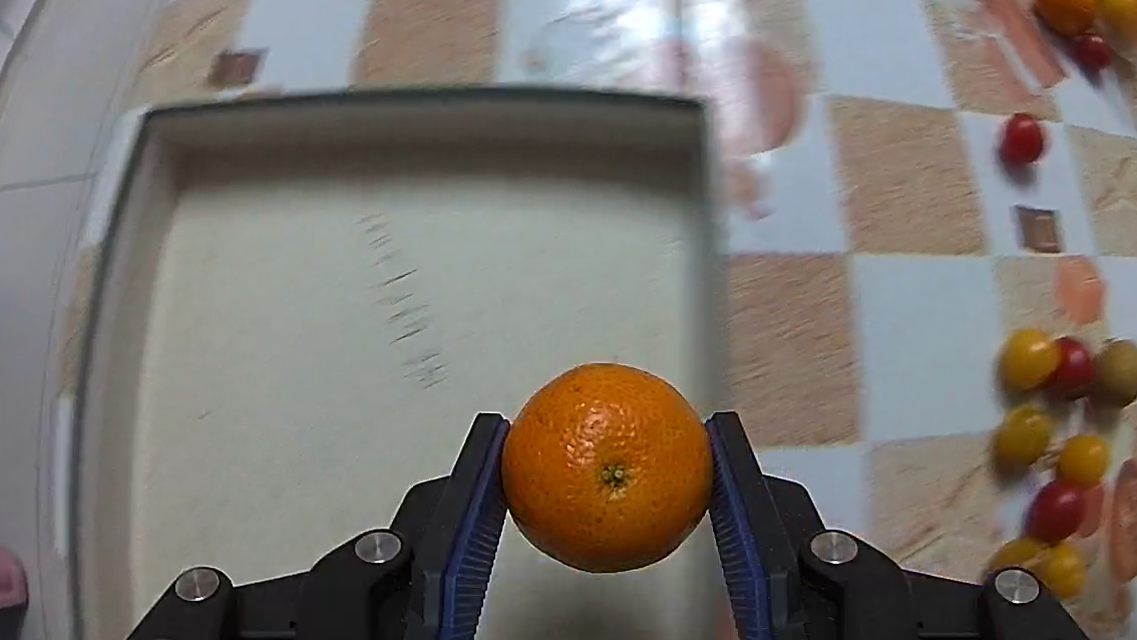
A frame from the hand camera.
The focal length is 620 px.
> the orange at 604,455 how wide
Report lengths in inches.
1.4 inches
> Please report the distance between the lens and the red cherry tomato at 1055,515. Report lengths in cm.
16.3 centimeters
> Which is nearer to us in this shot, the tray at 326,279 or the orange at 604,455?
The orange
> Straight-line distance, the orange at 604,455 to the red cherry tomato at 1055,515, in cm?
18.1 centimeters
